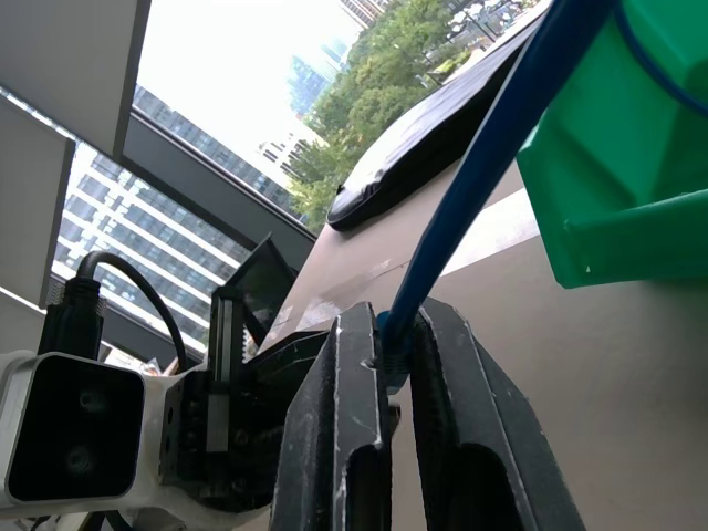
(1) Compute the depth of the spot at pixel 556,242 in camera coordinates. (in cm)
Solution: approximately 19.2 centimeters
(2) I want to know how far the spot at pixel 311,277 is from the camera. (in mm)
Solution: approximately 706 millimeters
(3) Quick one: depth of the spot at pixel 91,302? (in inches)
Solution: approximately 6.8 inches
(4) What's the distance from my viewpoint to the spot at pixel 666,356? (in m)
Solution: approximately 0.170 meters
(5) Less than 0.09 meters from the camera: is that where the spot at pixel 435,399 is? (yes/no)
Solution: yes
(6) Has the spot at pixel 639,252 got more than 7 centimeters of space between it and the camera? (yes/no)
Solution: yes
